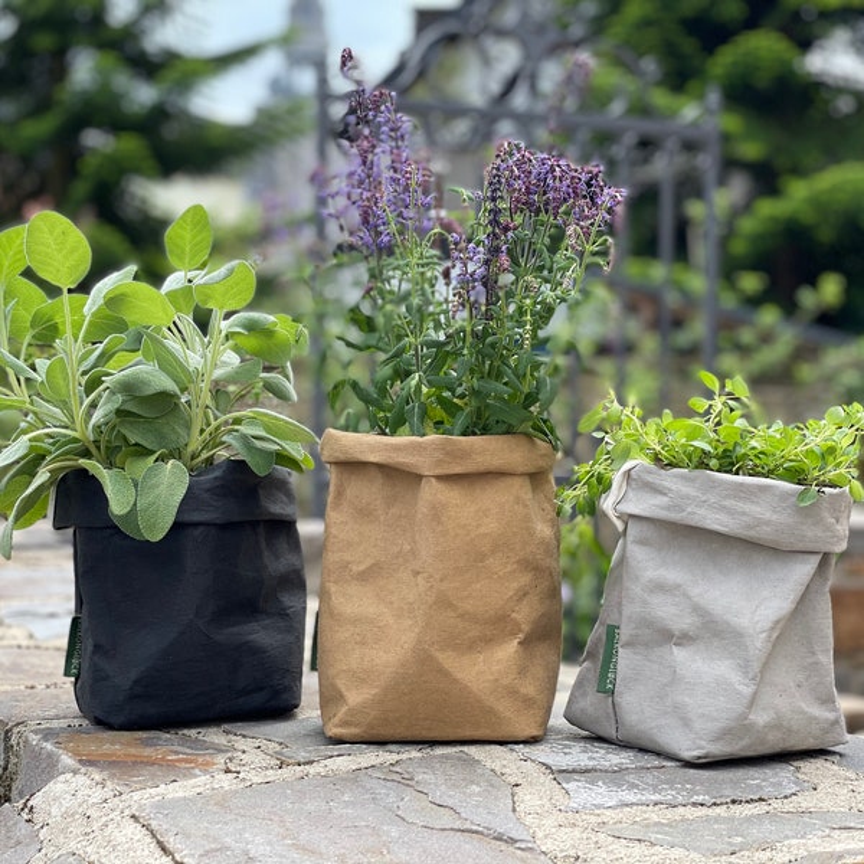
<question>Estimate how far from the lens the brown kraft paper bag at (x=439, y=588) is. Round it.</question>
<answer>I'd say 1.2 m.</answer>
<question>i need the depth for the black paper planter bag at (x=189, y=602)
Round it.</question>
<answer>The camera is 1.2 m from the black paper planter bag at (x=189, y=602).</answer>
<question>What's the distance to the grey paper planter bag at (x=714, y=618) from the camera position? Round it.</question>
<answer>It's about 1.2 m away.</answer>
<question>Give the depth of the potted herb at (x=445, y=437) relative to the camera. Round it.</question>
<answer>Its depth is about 1.2 m.</answer>
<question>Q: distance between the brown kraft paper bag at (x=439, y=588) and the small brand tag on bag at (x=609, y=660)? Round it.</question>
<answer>It comes to 0.1 m.</answer>
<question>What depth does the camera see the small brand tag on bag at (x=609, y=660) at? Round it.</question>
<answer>The camera is 1.2 m from the small brand tag on bag at (x=609, y=660).</answer>
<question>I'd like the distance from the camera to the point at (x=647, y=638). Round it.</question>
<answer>Maybe 1.2 m.</answer>
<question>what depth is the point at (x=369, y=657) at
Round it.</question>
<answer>Maybe 1.2 m.</answer>
